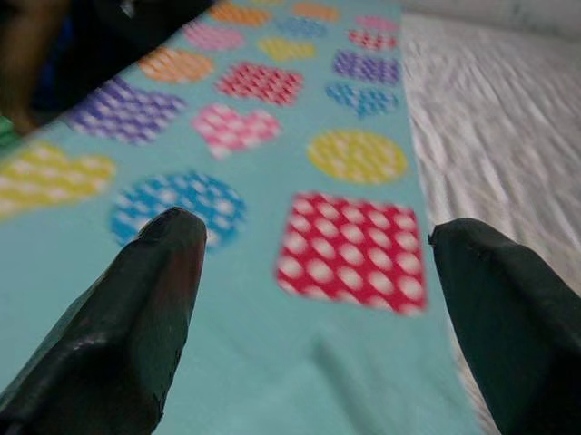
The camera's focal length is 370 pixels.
How far off is the surface at (239, 130) from the surface at (397, 137)? Don't use digits.
=> Twenty-three centimetres
Can you tell how far the surface at (485, 266) is from the camera? Don't use digits.
=> Eight centimetres
Work out whether the surface at (239, 130) or the surface at (135, 416) is the more distant one.
=> The surface at (239, 130)
